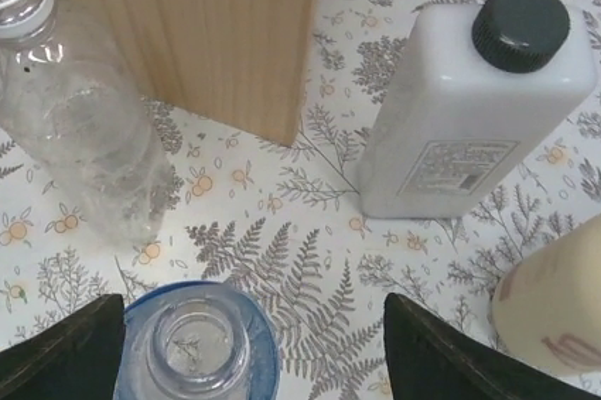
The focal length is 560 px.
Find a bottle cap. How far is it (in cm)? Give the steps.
Pixel: (522, 24)
Edge pixels: (484, 4), (556, 52)
Size in pixels = sqrt((556 - 484)**2 + (52 - 4)**2) = 87 px
Actual size ~ 3.4 cm
Distance from the camera = focal length * actual size / size in pixels = 560 * 3.4 / 87 = 21.9 cm
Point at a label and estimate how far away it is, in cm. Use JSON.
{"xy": [450, 167], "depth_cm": 30.1}
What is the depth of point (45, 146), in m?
0.246
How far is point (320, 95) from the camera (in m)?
0.414
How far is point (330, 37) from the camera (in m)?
0.431
